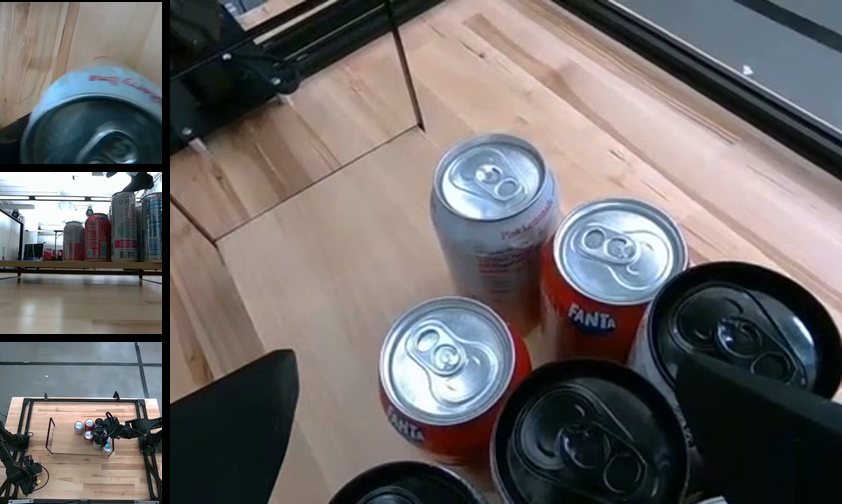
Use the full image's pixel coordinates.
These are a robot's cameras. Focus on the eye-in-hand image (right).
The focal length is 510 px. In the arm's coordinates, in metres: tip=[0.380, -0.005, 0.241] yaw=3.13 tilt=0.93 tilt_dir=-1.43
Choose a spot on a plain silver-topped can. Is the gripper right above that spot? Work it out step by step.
Plain silver-topped can: pixel (488, 205)
Where the gripper would land: (522, 434)
Offset right in the image ≈ -0.010 m
Offset up in the image ≈ 0.116 m
Image right, in the arm's axes = (cos(yaw), sin(yaw)) = (cos(3.13), sin(3.13)) = (-1.000, 0.012)
Image up, in the arm's axes = (-sin(yaw), cos(yaw)) = (-0.012, -1.000)
Move = offset right × image right + offset up × image up = -0.010 × (-1.000, 0.012) + 0.116 × (-0.012, -1.000) = (0.009, -0.116) m
Goal = tip + move = (0.380, -0.005) + (0.009, -0.116) = (0.389, -0.121) m
Length of the move = √(0.009² + (-0.116)²) = 0.116 m
Lined up (within 0.02 m)? 0.116 ≥ 0.02, so no
